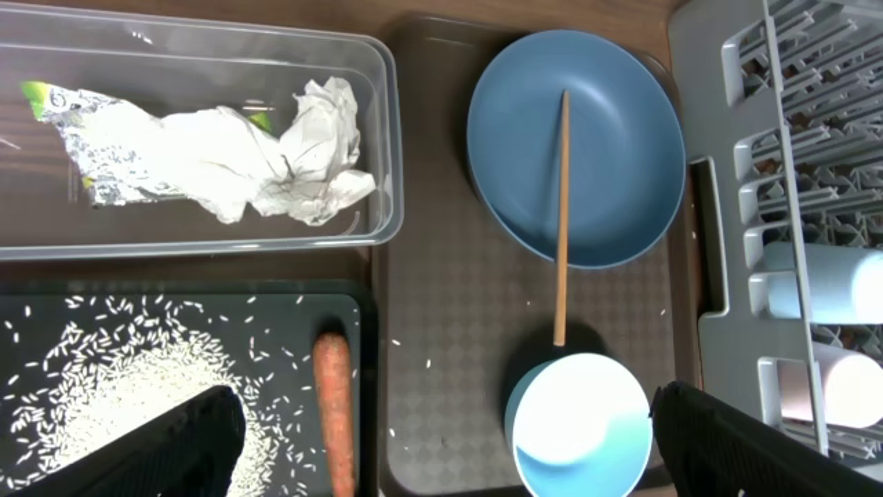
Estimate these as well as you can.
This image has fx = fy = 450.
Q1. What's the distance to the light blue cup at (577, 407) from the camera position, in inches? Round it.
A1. About 15in.

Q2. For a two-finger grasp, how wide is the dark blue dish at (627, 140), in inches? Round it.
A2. 8in wide.

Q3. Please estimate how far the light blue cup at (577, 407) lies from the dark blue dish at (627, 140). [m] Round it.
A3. That's roughly 0.25m.

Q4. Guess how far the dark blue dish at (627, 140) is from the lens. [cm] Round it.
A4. Depth: 43cm.

